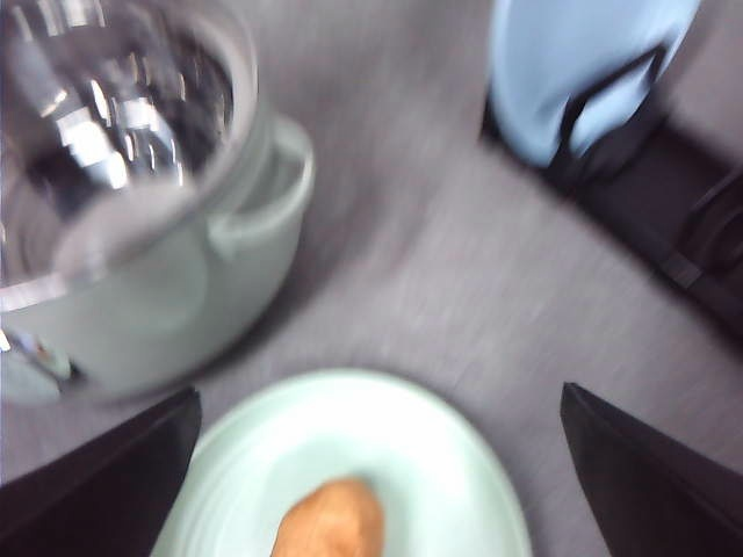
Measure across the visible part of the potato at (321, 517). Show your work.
Real size: about 5.0 cm
Endpoints: (283, 517), (383, 517)
Size in pixels = 383 - 283 = 100 px
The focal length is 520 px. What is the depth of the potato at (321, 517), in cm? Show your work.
Distance = focal length * real size / size in pixels = 520 * 5.0 / 100 = 26.0 cm
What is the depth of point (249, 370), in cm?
35.0
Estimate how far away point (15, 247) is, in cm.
36.2
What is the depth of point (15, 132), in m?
0.368
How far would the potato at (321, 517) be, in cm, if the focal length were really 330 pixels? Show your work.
Distance = focal length * real size / size in pixels = 330 * 5.0 / 100 = 16.5 cm
